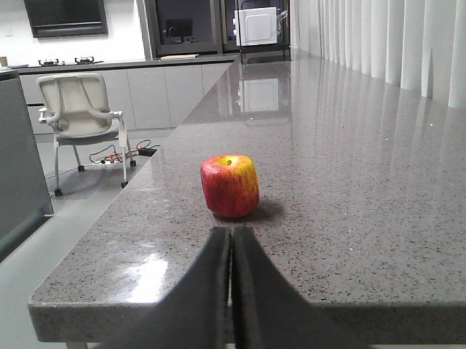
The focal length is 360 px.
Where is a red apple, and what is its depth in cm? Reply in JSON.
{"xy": [230, 183], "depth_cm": 39.2}
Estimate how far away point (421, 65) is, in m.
1.109
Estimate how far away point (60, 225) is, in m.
2.279
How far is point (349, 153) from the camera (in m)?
0.611
